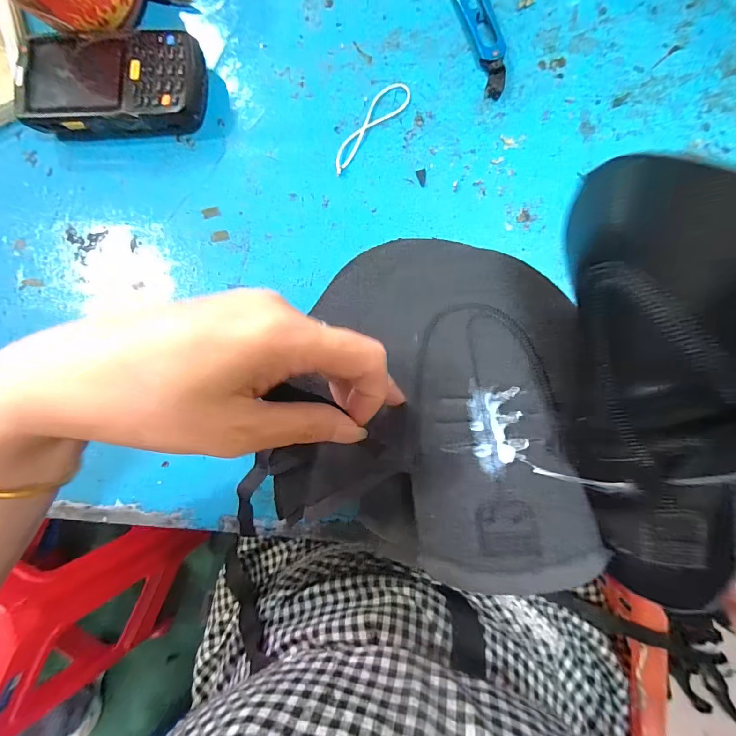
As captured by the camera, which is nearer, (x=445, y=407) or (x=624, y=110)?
(x=445, y=407)

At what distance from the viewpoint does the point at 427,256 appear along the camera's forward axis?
0.231 meters

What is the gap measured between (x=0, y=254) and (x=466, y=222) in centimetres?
38.9

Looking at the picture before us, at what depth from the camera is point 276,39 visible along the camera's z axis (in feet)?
0.961

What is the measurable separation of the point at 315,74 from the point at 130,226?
0.191 metres

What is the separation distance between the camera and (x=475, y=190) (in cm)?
26.2

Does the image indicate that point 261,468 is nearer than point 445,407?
No

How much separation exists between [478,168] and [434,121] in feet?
0.163

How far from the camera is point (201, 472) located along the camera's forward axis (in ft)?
0.921

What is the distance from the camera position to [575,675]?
296mm

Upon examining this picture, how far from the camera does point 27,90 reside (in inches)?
11.39

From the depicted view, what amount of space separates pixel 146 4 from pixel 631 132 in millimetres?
400

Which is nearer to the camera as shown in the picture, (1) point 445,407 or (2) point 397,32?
(1) point 445,407

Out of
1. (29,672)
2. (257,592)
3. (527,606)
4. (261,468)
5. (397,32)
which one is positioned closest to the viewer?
(261,468)

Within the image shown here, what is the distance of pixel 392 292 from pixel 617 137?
19.2 cm

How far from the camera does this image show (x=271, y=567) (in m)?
0.394

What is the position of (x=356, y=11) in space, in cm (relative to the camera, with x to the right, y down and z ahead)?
(-0.9, -27.7, 28.3)

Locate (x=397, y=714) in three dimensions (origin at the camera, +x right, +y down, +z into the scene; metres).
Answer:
(0.015, 0.172, 0.183)

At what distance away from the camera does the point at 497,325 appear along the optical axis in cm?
21.9

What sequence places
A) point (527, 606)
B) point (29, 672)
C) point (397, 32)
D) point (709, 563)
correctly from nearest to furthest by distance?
1. point (709, 563)
2. point (397, 32)
3. point (527, 606)
4. point (29, 672)

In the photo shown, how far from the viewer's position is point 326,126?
0.280m

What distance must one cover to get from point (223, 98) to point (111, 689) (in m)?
1.447

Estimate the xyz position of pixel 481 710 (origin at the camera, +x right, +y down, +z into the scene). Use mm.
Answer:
(59, 178, 192)
